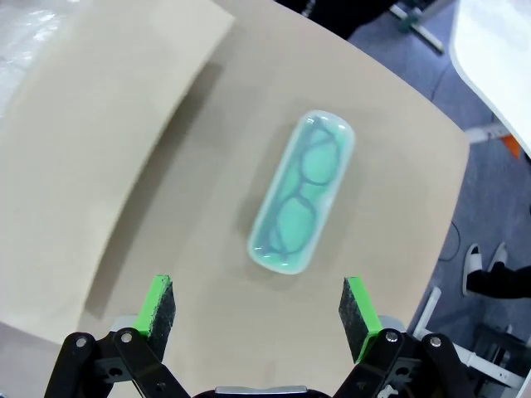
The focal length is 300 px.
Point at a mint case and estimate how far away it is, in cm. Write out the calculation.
Location: (304, 192)
Opposite edges: (271, 269), (333, 114)
Span in the image = √((333 - 271)² + (269 - 114)²) = 167 px
Real span ≈ 17.4 cm
Distance from the camera = focal length × real span / span in the image = 300 × 17.4 / 167 = 31.3 cm
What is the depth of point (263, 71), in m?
0.294
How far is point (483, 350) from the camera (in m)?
1.341
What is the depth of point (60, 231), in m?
0.197
